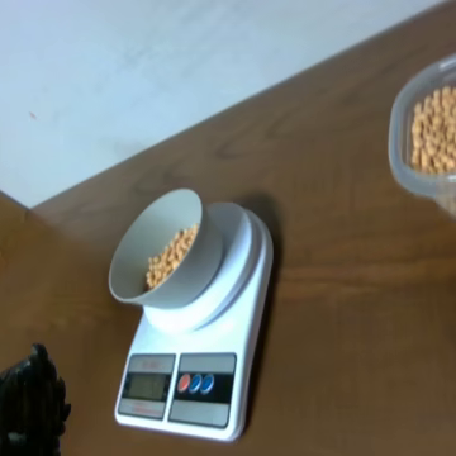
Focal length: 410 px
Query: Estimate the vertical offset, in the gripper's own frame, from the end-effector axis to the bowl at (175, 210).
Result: down: 91 mm
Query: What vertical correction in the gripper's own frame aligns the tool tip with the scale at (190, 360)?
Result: down: 185 mm
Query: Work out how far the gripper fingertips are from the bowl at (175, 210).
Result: 341 mm
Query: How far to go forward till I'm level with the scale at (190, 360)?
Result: 205 mm
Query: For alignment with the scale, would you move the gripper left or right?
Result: left
